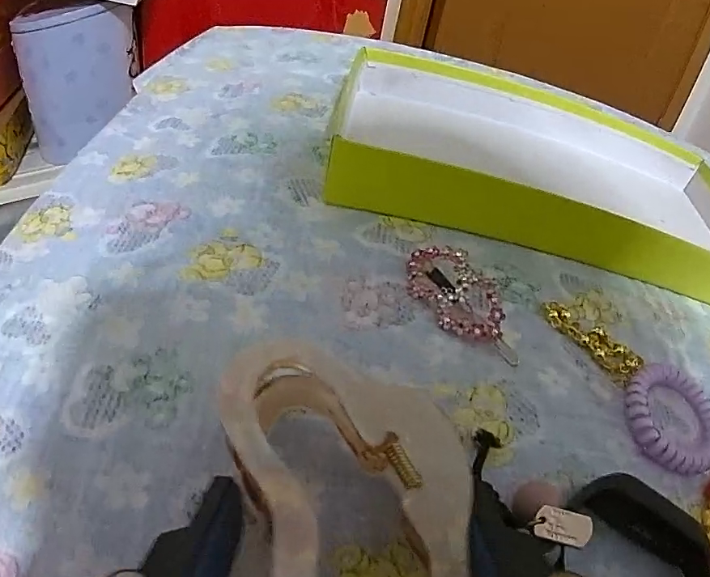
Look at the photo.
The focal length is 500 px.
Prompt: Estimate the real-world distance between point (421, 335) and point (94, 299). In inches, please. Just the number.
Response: 4.7

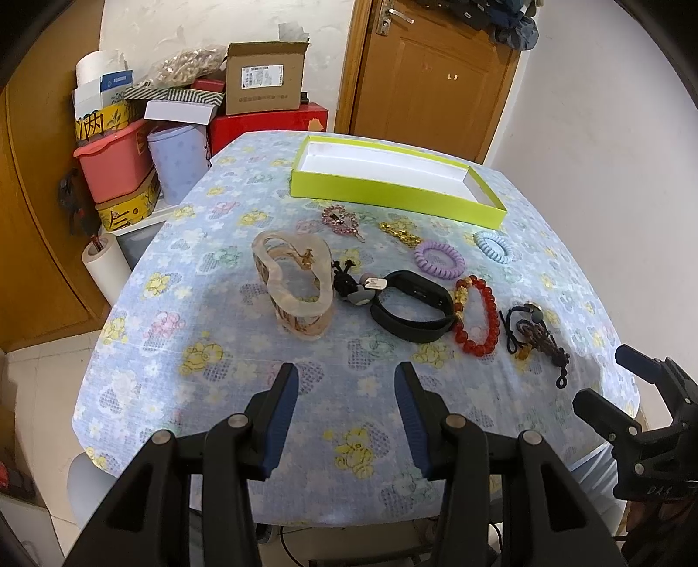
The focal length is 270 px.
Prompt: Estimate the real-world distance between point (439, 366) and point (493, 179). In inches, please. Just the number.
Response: 19.4

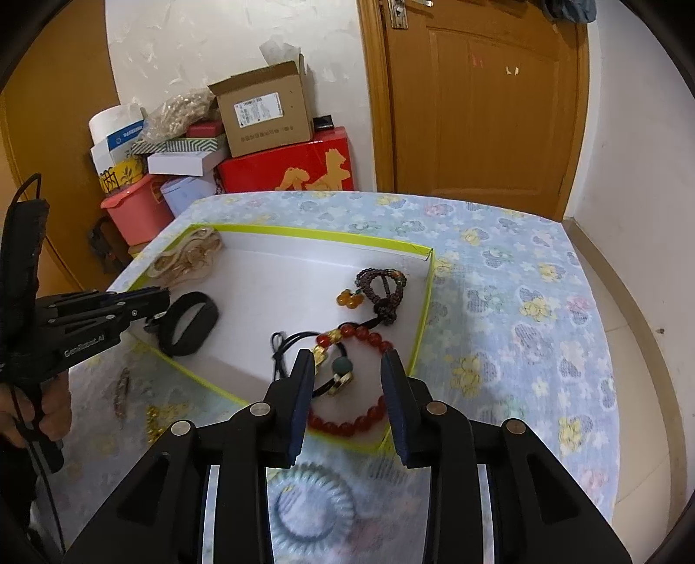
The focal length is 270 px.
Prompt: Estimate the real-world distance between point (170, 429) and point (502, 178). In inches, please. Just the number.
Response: 44.3

